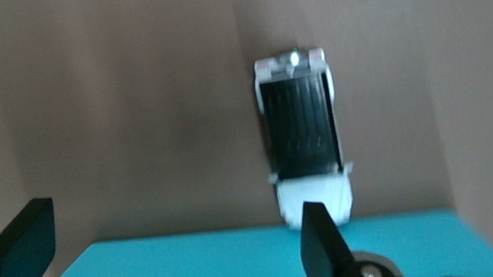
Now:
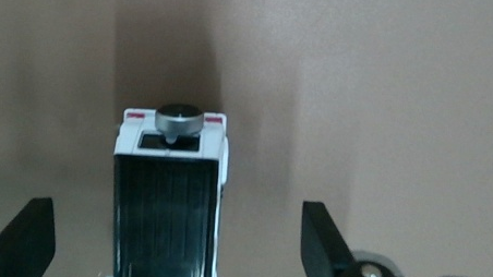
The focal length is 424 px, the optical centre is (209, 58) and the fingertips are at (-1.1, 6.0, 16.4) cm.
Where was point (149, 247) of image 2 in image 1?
[294, 140]
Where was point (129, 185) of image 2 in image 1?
[271, 103]
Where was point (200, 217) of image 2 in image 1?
[322, 112]
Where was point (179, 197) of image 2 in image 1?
[306, 103]
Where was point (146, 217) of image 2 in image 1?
[287, 121]
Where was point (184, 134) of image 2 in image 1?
[298, 65]
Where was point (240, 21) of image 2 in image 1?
out of view
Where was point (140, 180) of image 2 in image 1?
[278, 98]
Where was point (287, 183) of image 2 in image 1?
[379, 90]
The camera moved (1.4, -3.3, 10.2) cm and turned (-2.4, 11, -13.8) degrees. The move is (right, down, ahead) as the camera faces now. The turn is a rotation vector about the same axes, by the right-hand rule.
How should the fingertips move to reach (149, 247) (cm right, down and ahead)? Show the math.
Same point in image 1: (294, 140)
Lens distortion: small
Corrected for the turn = (294, 140) rotated by (2.4, -11, 13.8) degrees = (193, 129)
Parallax in y = 129 - 247 = -118 px
Pixels from centre = 129 - 58 = 71 px
Depth = (focal length * move down - pixels from centre * move ahead) / parallax = (424 * (-3.3) - 71 * 10.2) / (-118) = (-1399.2 - 724.2) / (-118) = -2123.4 / (-118) = 18.0 cm
Right of the camera = (x - centre x) * depth / focal length = (149 - 209) * 18.0 / 424 = -2.5 cm
Down from the camera = (y - centre y) * depth / focal length = (247 - 58) * 18.0 / 424 = 8.0 cm
From the fingertips = (right, down, depth) - fingertips = (-2.5, 8.0, 18.0) - (-1.1, 6.0, 16.4) = (-1.4, 2.0, 1.6) cm
Between the fingers? no
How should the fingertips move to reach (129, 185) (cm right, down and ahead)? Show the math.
Same point in image 1: (271, 103)
Lens distortion: small
Corrected for the turn = (271, 103) rotated by (2.4, -11, 13.8) degrees = (180, 89)
Parallax in y = 89 - 185 = -96 px
Pixels from centre = 89 - 58 = 31 px
Depth = (focal length * move down - pixels from centre * move ahead) / parallax = (424 * (-3.3) - 31 * 10.2) / (-96) = (-1399.2 - 316.2) / (-96) = -1715.4 / (-96) = 17.9 cm
Right of the camera = (x - centre x) * depth / focal length = (129 - 209) * 17.9 / 424 = -3.4 cm
Down from the camera = (y - centre y) * depth / focal length = (185 - 58) * 17.9 / 424 = 5.4 cm
From the fingertips = (right, down, depth) - fingertips = (-3.4, 5.4, 17.9) - (-1.1, 6.0, 16.4) = (-2.3, -0.6, 1.5) cm
Between the fingers? no
